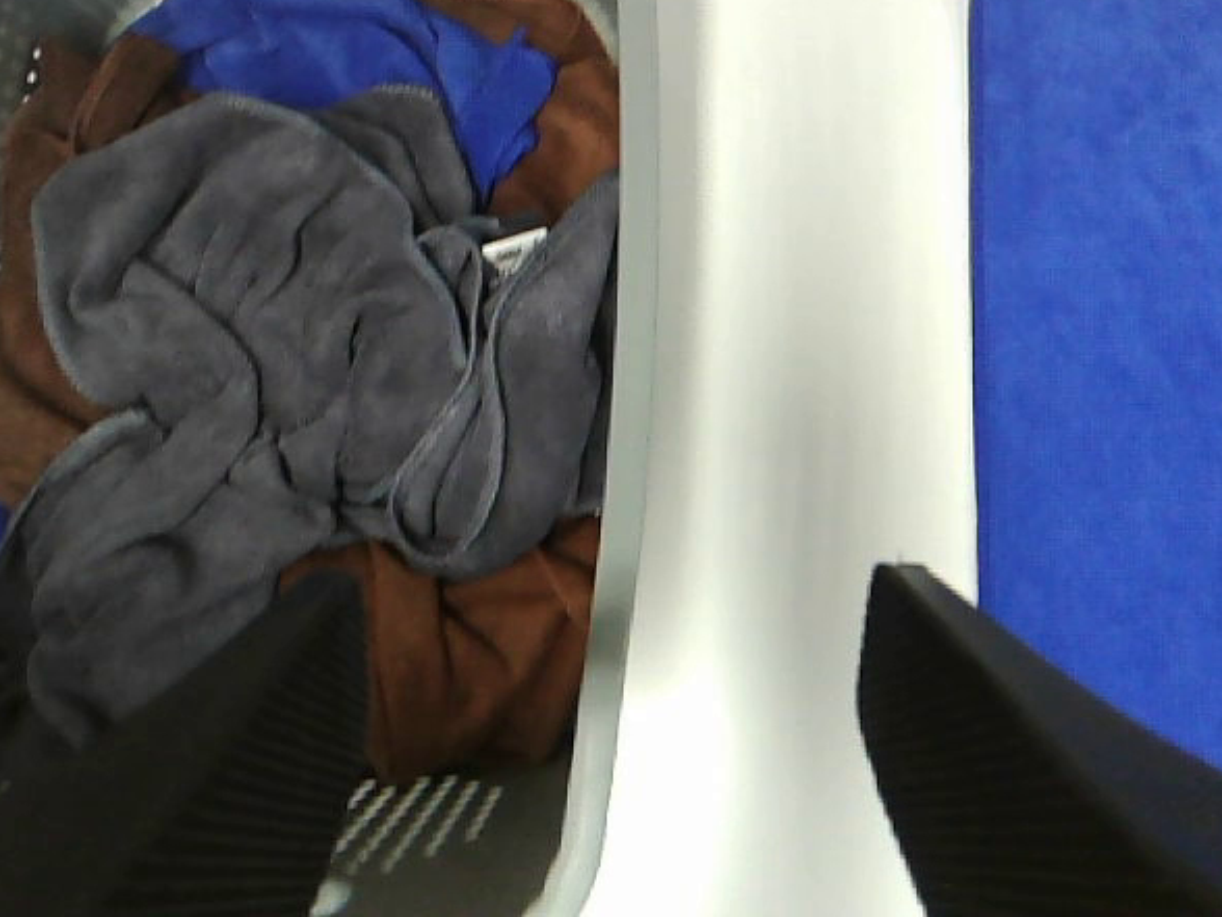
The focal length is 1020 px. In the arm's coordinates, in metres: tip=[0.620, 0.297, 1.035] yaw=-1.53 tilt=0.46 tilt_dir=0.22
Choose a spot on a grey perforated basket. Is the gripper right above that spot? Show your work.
Grey perforated basket: at (449, 843)
Spot straight below the gripper: (643, 552)
Offset right in the image ≈ -0.059 m
Offset up in the image ≈ -0.092 m
Image right, in the arm's axes = (cos(yaw), sin(yaw)) = (cos(-1.53), sin(-1.53)) = (0.041, -0.999)
Image up, in the arm's axes = (-sin(yaw), cos(yaw)) = (0.999, 0.041)
Move = offset right * image right + offset up * image up = -0.059 * (0.041, -0.999) + (-0.092) * (0.999, 0.041) = (-0.094, 0.055) m
Goal = tip + move = (0.620, 0.297) + (-0.094, 0.055) = (0.526, 0.352) m
Distance to move = sqrt((-0.094)^2 + 0.055^2) = 0.109 m
Lined up (within 0.02 m)? 0.109 >= 0.02, so no
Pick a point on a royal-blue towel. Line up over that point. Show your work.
Royal-blue towel: at (283, 21)
Spot straight below the gripper: (643, 552)
Offset right in the image ≈ -0.153 m
Offset up in the image ≈ 0.199 m
Image right, in the arm's axes = (cos(yaw), sin(yaw)) = (cos(-1.53), sin(-1.53)) = (0.041, -0.999)
Image up, in the arm's axes = (-sin(yaw), cos(yaw)) = (0.999, 0.041)
Move = offset right * image right + offset up * image up = -0.153 * (0.041, -0.999) + 0.199 * (0.999, 0.041) = (0.193, 0.161) m
Goal = tip + move = (0.620, 0.297) + (0.193, 0.161) = (0.813, 0.458) m
Distance to move = sqrt(0.193^2 + 0.161^2) = 0.251 m
Lined up to begin with (within 0.02 m)? 0.251 >= 0.02, so no
